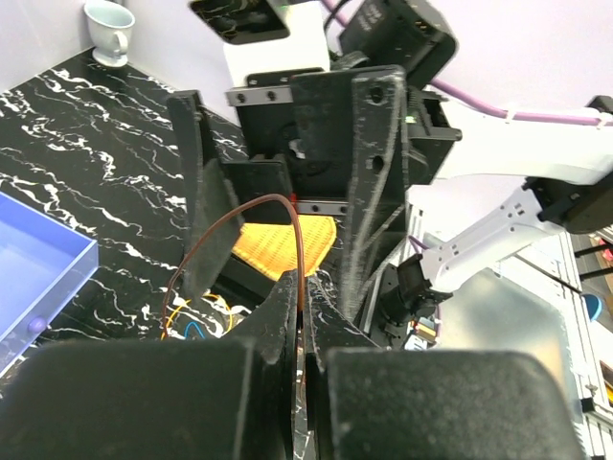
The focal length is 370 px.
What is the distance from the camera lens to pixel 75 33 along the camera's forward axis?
0.72 metres

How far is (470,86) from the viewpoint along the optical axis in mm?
683

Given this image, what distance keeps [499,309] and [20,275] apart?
0.89 metres

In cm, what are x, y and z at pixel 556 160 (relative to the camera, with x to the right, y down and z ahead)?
(23.6, -6.9, 35.0)

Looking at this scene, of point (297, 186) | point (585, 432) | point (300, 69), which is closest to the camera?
point (300, 69)

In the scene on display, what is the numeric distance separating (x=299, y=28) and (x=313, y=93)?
35mm

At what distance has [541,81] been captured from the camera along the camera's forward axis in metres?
0.65

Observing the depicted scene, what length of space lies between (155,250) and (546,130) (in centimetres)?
53.7

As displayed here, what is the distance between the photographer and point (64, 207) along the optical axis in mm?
570

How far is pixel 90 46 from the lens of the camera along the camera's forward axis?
78.2 centimetres

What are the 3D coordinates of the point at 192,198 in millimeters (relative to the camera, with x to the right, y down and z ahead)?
(-69, -21, 224)

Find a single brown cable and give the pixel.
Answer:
[299,241]

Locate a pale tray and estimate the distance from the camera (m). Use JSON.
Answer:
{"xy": [38, 269], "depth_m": 0.503}

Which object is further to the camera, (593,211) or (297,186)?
(593,211)

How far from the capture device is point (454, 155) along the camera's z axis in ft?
1.06

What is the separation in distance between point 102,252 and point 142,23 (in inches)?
20.78

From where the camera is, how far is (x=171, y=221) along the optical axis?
24.82 inches

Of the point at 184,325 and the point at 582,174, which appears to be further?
the point at 184,325

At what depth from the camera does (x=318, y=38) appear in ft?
0.66
